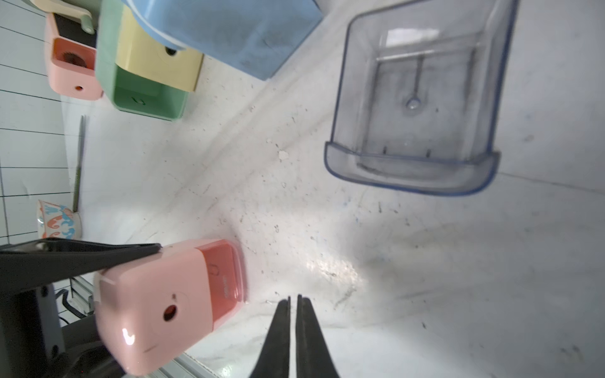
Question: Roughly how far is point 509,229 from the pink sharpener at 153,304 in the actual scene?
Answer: 174 mm

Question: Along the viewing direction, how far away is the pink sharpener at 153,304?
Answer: 119 mm

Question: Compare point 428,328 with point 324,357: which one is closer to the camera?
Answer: point 324,357

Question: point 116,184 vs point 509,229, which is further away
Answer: point 116,184

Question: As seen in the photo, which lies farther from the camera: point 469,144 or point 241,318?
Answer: point 241,318

